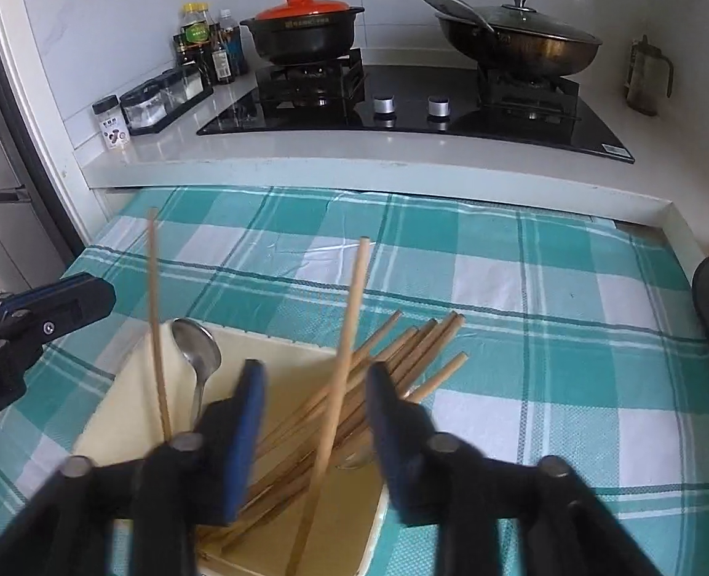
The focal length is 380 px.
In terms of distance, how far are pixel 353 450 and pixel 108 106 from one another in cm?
73.3

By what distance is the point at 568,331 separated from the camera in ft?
1.102

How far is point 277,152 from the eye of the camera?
1.675 feet

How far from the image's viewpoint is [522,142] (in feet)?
1.627

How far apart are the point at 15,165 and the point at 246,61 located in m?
0.680

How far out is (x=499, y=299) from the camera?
37.3 cm

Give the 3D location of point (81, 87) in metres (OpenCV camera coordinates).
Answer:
(-0.537, -0.402, 0.529)

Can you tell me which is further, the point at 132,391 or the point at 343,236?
the point at 343,236

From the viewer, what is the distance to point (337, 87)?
642 millimetres

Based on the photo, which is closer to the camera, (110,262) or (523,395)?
(523,395)

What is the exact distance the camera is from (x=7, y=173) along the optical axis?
0.567 m

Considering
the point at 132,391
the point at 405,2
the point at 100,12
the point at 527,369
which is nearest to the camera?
the point at 132,391

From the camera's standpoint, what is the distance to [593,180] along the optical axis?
0.422 m

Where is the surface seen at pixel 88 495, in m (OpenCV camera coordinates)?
(-0.057, 0.047, 0.058)

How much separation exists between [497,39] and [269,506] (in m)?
0.640

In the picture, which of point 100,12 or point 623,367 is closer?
point 623,367

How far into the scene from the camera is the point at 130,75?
0.653m

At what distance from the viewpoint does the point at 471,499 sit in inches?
2.53

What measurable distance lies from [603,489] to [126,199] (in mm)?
840

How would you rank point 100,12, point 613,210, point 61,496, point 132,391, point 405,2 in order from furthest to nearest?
point 405,2 > point 100,12 > point 613,210 > point 132,391 > point 61,496

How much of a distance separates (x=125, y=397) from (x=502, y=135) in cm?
56.2

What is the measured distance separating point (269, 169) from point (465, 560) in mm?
531

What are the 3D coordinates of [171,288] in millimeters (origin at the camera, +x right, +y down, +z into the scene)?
(-217, 2, 414)
